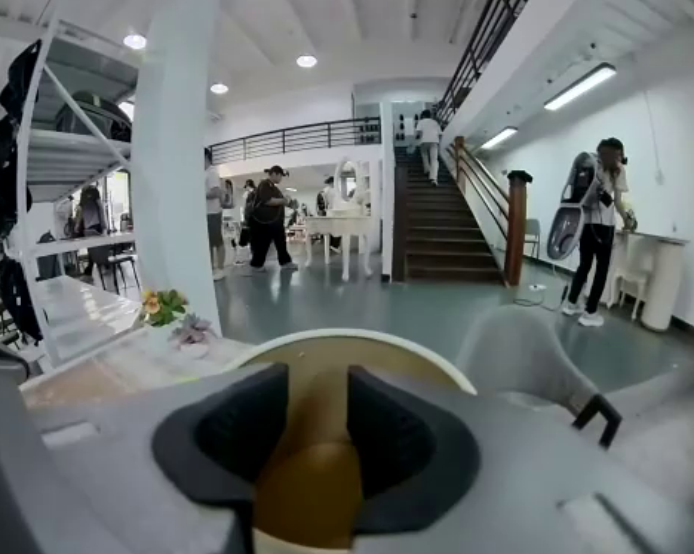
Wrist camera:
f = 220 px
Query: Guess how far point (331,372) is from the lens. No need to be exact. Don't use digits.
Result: Twenty-two centimetres.
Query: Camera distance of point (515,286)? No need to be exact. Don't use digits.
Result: Two hundred twenty-nine centimetres.
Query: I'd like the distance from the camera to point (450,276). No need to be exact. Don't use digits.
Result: Two hundred sixty-two centimetres.
